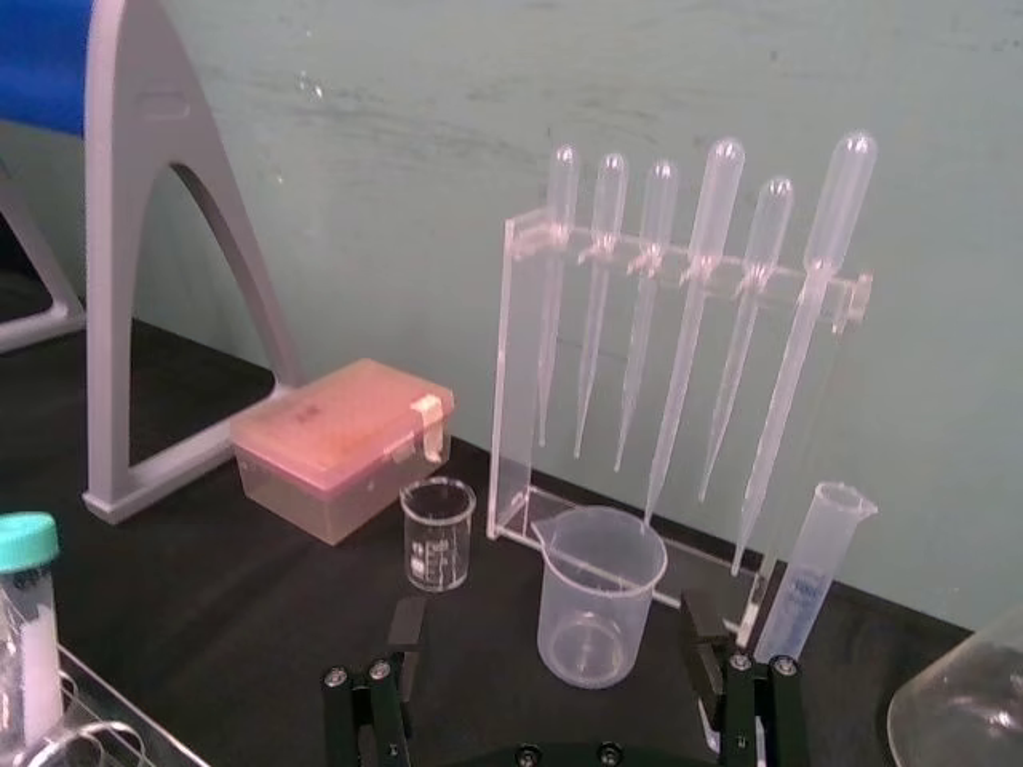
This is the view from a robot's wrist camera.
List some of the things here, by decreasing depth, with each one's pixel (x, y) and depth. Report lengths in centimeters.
- gray plastic stand: [66, 313]; 57.5 cm
- pink plastic box: [328, 456]; 35.0 cm
- clear acrylic rack: [536, 366]; 34.4 cm
- clear plastic beaker: [438, 510]; 34.1 cm
- gray plastic stand: [147, 112]; 31.5 cm
- clear plastic beaker: [603, 566]; 30.3 cm
- plastic transfer pipette: [563, 173]; 28.5 cm
- plastic transfer pipette: [613, 173]; 27.4 cm
- plastic transfer pipette: [662, 181]; 26.7 cm
- plastic transfer pipette: [772, 213]; 25.4 cm
- clear plastic beaker: [966, 710]; 25.2 cm
- plastic transfer pipette: [726, 158]; 24.4 cm
- plastic transfer pipette: [852, 162]; 22.6 cm
- plastic graduated cylinder: [836, 510]; 21.6 cm
- tube with teal cap: [31, 695]; 19.2 cm

